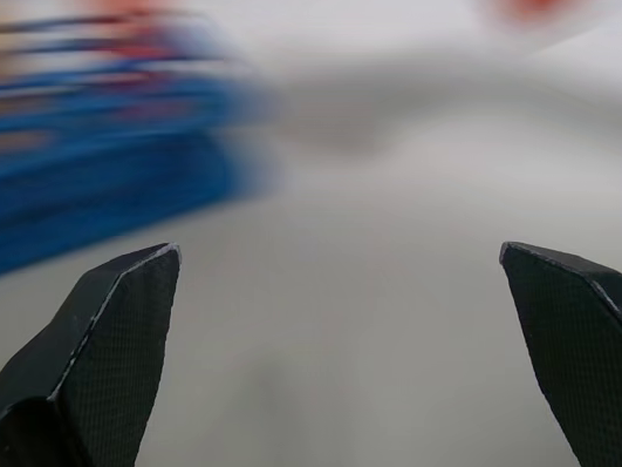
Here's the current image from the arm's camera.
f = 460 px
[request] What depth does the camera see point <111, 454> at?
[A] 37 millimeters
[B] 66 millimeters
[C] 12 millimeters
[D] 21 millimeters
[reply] B
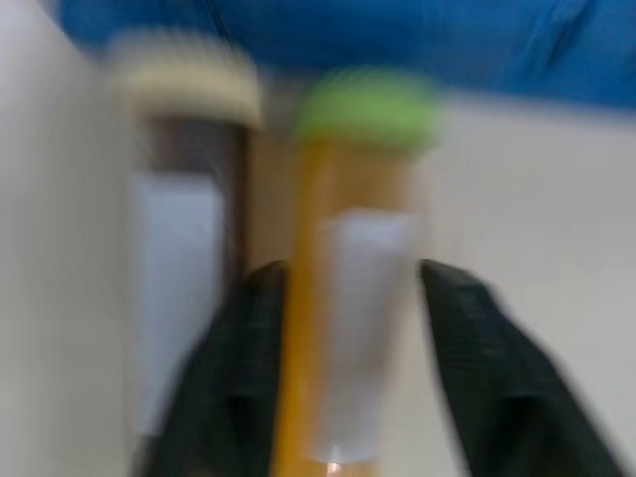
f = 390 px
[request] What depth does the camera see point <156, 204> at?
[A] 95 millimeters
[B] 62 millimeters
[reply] A
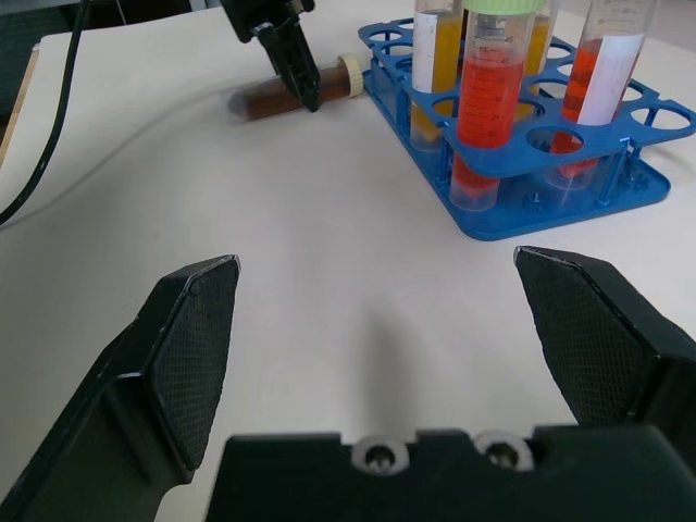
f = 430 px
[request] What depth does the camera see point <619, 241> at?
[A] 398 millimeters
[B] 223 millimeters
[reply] B
